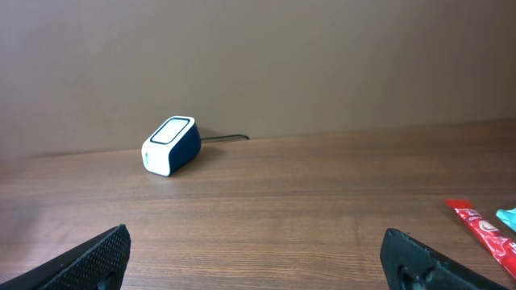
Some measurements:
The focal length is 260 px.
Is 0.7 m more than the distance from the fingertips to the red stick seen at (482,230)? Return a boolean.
True
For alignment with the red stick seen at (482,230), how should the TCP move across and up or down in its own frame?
Right by 0.256 m; down by 0.140 m
